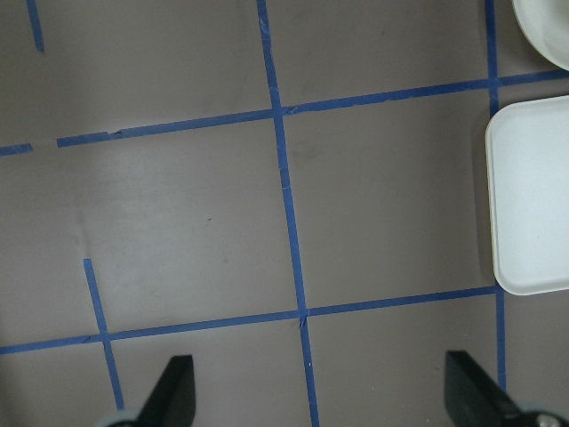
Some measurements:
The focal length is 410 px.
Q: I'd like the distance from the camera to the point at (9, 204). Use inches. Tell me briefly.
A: The scene depth at the point at (9, 204) is 18.7 inches.
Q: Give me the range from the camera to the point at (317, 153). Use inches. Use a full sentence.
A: Seen from the camera, the point at (317, 153) lies at a depth of 18.2 inches.
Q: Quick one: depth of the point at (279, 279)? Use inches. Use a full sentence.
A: The z-distance from the camera to the point at (279, 279) is 19.4 inches.
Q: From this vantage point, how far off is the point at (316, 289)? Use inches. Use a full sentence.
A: From where the picture was taken, the point at (316, 289) is about 19.5 inches away.
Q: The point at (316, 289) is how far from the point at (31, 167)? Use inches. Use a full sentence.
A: The point at (31, 167) and the point at (316, 289) are 14.1 inches apart.
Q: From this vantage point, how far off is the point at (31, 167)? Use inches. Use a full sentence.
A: Measured from the camera, the point at (31, 167) is 18.3 inches away.
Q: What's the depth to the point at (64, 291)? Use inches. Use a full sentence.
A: The distance between the lens and the point at (64, 291) is 19.5 inches.
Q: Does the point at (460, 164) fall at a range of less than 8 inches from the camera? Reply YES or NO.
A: NO
